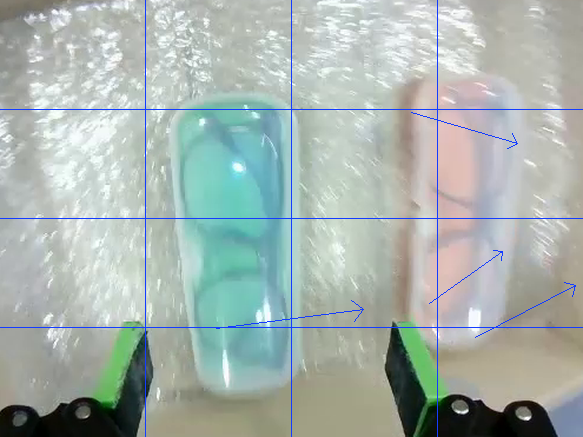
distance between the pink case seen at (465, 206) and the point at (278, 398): 15.1 cm
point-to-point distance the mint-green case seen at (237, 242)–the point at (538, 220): 18.1 cm
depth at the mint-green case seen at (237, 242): 20.2 cm
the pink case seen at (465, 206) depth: 21.7 cm
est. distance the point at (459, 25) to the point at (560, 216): 13.3 cm
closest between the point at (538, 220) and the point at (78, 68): the point at (78, 68)
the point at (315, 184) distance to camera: 21.8 cm
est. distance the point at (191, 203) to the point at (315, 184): 6.4 cm
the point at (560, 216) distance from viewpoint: 23.3 cm
